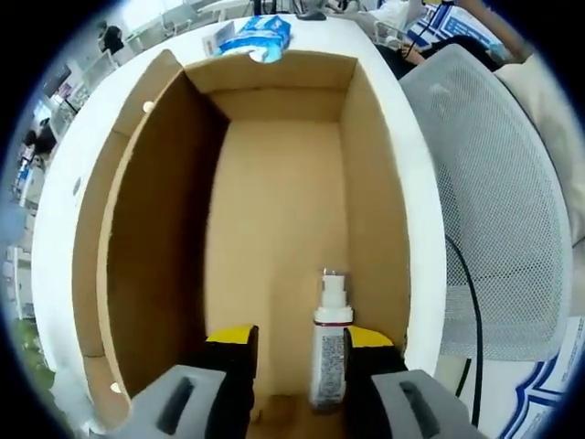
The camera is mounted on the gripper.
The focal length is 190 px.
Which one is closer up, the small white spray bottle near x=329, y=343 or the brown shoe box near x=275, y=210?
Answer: The small white spray bottle.
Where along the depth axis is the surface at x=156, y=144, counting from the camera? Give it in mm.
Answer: Approximately 97 millimeters.
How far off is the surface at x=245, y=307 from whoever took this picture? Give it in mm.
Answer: Approximately 148 millimeters.
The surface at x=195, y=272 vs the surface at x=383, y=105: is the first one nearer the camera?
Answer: Yes.
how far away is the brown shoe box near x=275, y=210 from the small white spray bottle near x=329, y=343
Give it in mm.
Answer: Approximately 114 millimeters.
